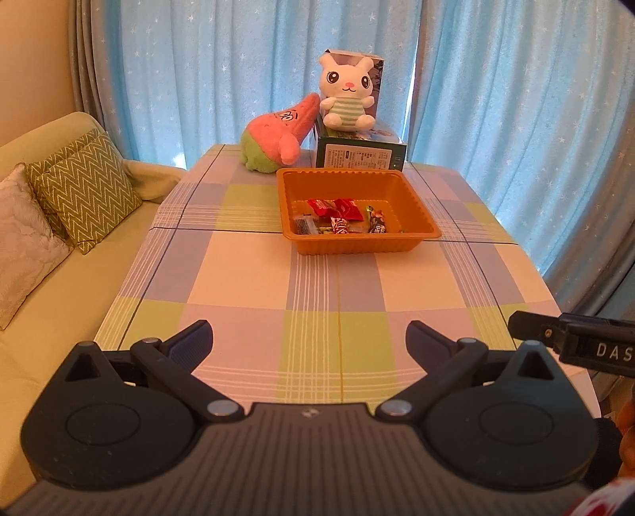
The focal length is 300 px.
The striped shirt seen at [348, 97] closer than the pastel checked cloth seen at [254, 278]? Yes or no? No
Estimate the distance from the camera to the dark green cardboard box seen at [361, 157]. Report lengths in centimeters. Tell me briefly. Estimated at 62.6 centimeters.
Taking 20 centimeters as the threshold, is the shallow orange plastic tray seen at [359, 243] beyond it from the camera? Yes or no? Yes
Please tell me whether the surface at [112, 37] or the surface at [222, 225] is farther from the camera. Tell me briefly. Looks like the surface at [112, 37].
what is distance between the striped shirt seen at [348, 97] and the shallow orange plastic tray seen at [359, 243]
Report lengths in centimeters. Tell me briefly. Somewhere around 33.1 centimeters.
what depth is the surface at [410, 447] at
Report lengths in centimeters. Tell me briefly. Depth: 4.6 centimeters.
